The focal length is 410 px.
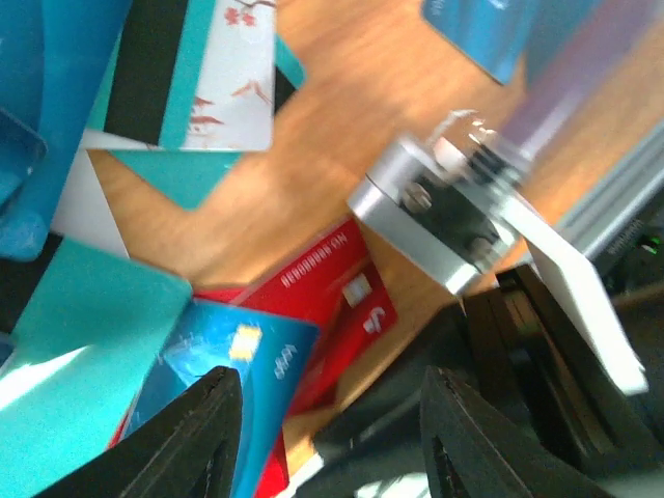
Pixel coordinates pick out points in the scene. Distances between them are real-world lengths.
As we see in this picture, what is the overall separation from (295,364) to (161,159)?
0.082 meters

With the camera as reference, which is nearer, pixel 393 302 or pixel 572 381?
pixel 572 381

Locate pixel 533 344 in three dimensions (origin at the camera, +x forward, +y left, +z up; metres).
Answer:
(0.110, -0.056, -0.027)

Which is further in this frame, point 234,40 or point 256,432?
point 256,432

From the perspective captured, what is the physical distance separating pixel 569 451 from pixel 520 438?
0.030m

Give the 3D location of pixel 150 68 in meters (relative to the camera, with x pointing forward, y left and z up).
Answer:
(0.095, 0.042, 0.042)

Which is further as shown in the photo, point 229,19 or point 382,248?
point 382,248

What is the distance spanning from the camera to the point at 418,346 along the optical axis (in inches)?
5.78

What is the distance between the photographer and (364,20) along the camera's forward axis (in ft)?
0.411

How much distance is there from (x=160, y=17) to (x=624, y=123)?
0.785 ft

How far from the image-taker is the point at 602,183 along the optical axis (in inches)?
8.88

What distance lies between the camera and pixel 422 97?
0.145m

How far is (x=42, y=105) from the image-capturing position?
0.084 m

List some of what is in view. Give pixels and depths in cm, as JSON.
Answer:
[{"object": "red card", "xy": [337, 296], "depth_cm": 14.7}, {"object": "blue card", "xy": [266, 390], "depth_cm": 14.0}]

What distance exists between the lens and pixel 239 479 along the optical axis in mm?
145

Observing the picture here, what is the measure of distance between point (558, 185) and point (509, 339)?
12.4cm

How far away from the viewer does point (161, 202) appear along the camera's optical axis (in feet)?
0.355

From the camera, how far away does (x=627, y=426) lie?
0.078 metres
